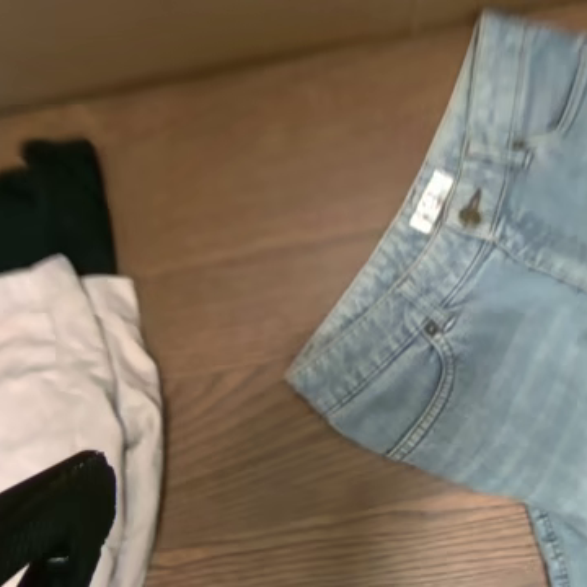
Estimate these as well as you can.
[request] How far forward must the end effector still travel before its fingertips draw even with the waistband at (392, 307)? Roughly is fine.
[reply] 0.30 meters
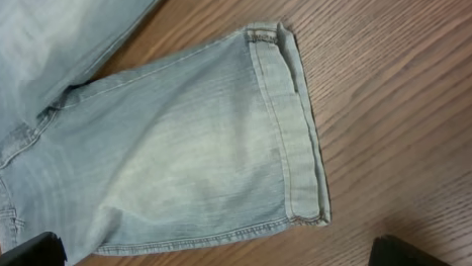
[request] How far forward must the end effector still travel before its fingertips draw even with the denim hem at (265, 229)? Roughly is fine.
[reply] 0.19 meters
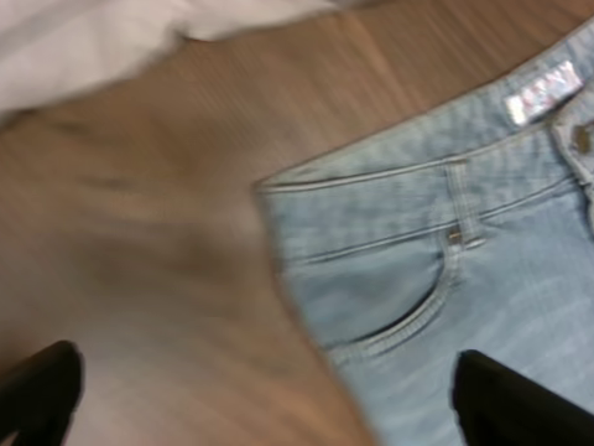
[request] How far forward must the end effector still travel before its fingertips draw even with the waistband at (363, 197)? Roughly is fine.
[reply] 0.15 meters
